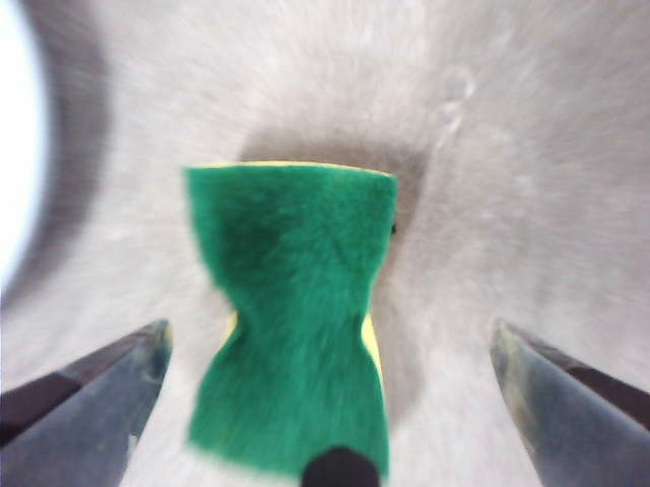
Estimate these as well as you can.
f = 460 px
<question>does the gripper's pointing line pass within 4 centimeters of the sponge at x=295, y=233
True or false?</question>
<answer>True.</answer>
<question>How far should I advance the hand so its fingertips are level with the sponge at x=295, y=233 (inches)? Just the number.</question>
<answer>0.6</answer>
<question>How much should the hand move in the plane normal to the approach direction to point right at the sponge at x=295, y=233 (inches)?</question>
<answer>left by 0.5, up by 1.0</answer>
